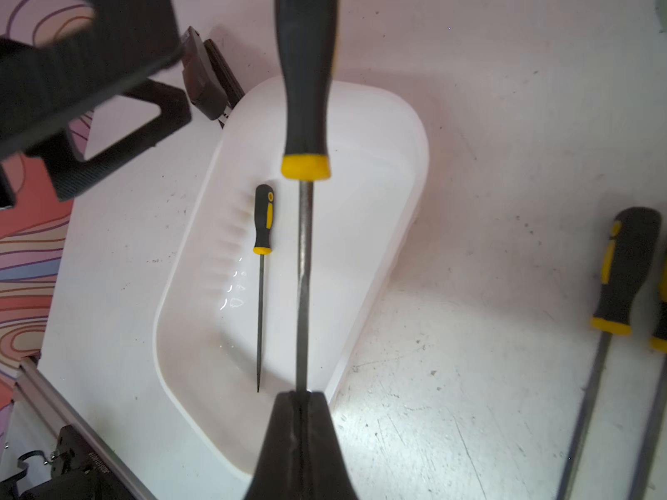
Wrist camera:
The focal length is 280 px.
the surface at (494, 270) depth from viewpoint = 0.20 m
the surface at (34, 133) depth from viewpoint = 0.06 m
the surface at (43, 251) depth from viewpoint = 0.45 m
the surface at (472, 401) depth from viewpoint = 0.19 m
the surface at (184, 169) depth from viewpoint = 0.34 m
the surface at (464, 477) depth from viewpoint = 0.19 m
